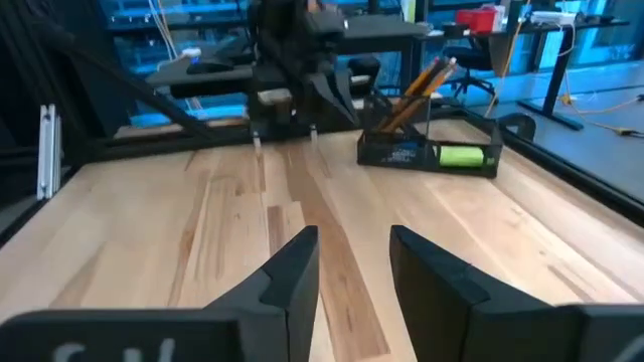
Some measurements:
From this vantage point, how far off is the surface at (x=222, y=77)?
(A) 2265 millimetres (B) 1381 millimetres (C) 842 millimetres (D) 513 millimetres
C

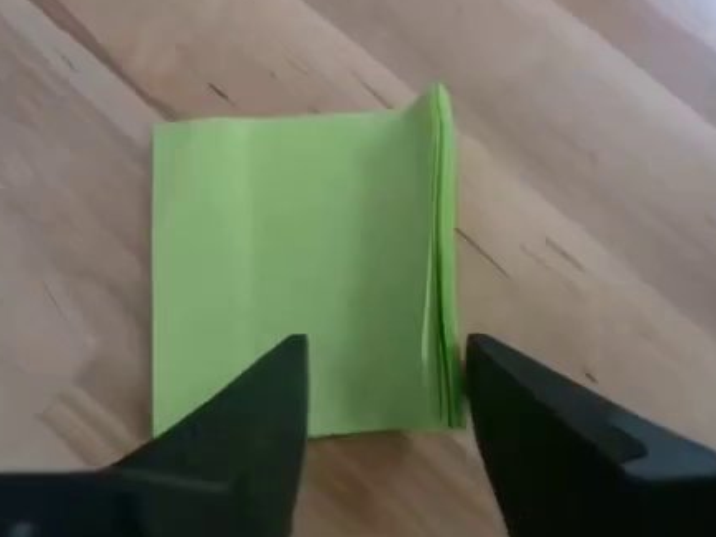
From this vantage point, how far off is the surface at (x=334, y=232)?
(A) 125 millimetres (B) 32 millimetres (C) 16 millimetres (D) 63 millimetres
A

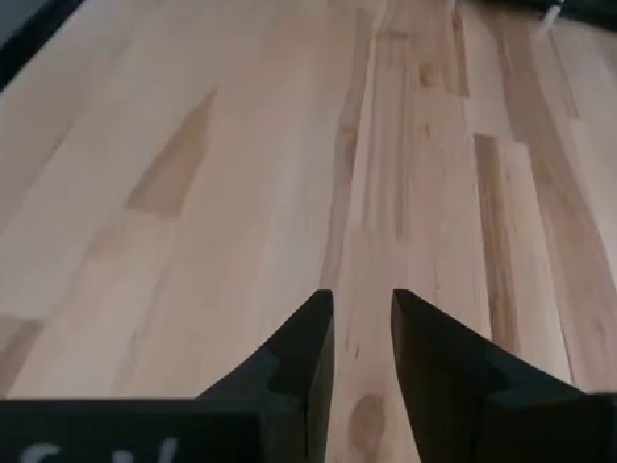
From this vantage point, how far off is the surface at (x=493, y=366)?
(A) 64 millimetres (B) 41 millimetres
A

